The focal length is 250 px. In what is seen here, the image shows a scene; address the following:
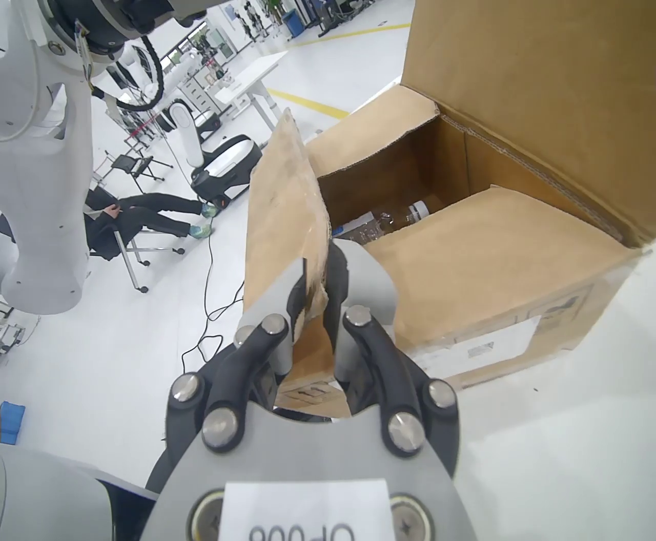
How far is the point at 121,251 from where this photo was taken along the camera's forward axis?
1.783m

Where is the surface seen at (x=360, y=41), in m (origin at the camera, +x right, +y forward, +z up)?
(0.546, 2.964, 2.765)

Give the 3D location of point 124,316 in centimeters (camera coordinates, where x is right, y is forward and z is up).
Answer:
(-164.3, 204.8, -48.5)

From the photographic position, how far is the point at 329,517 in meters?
0.044

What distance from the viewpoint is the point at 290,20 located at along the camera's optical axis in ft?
15.215

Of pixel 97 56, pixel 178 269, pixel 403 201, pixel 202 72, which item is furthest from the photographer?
pixel 202 72

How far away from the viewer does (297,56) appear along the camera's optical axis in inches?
163.98

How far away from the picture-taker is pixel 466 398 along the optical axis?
22.4cm

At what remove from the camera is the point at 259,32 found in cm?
509.2

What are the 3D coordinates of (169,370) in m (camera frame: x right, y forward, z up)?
(-0.854, 1.399, -0.644)

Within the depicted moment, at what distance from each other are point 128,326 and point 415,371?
8.053 feet

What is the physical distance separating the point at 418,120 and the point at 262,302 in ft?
0.787

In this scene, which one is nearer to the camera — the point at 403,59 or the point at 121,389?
the point at 121,389

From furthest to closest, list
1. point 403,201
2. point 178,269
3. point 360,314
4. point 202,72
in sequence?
point 202,72
point 178,269
point 403,201
point 360,314

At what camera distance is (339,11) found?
391.4 centimetres

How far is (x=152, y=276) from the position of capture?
2.163 meters

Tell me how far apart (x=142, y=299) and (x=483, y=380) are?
2.458m

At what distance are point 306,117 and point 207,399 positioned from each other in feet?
9.213

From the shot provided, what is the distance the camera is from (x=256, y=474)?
0.050 m

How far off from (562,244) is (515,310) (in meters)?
0.045

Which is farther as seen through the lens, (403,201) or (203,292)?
(203,292)

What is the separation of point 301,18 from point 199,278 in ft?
18.394

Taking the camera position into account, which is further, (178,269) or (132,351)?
(178,269)
